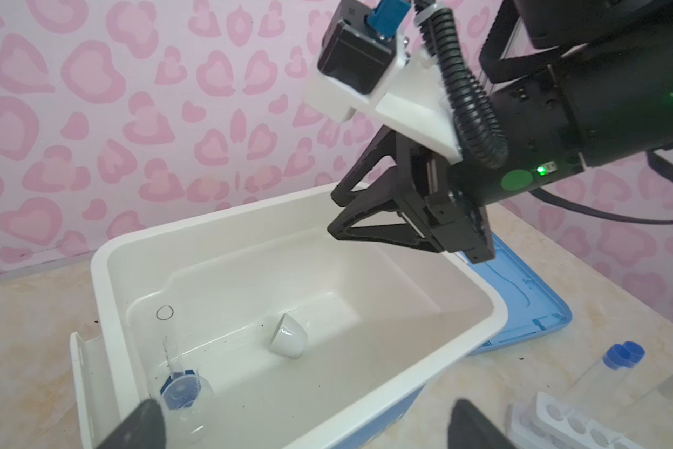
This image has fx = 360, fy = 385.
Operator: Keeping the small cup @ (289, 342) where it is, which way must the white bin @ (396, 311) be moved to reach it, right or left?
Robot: left
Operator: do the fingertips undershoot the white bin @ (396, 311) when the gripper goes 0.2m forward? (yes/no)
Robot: yes
